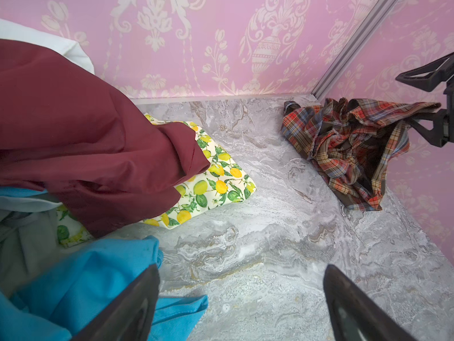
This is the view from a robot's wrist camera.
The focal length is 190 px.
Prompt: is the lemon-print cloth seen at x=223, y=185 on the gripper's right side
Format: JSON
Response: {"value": false}

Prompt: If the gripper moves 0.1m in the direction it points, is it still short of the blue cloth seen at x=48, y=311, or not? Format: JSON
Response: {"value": false}

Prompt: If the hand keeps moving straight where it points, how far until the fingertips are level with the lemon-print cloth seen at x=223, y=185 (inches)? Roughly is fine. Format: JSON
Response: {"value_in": 9}

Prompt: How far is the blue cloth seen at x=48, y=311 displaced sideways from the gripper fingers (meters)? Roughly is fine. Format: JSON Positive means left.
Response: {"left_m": 0.19}

